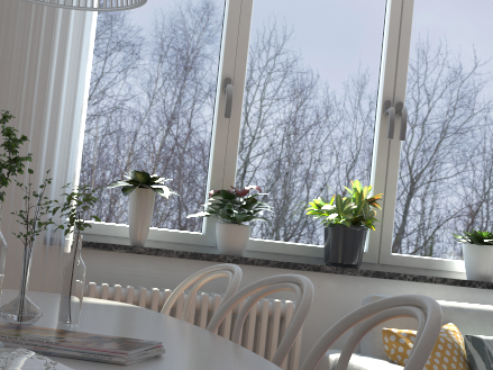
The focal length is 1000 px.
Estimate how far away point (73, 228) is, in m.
2.044
